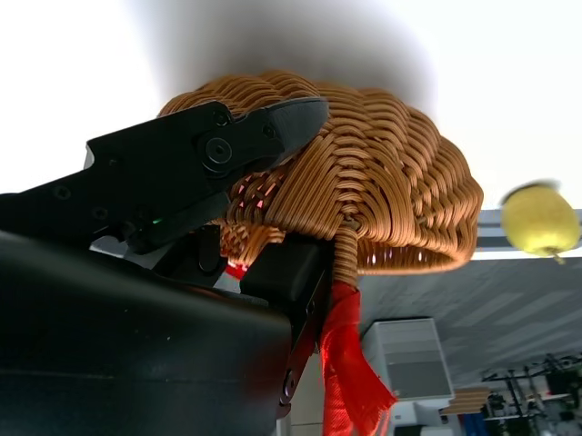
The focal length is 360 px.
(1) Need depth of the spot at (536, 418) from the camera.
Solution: 347.4 centimetres.
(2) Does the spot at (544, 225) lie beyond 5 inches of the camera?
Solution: Yes.
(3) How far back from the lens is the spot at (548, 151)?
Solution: 29.2 centimetres.
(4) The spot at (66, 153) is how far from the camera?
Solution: 26.3 centimetres.
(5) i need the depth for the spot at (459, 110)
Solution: 24.8 centimetres.
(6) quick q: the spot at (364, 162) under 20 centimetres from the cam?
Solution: Yes.
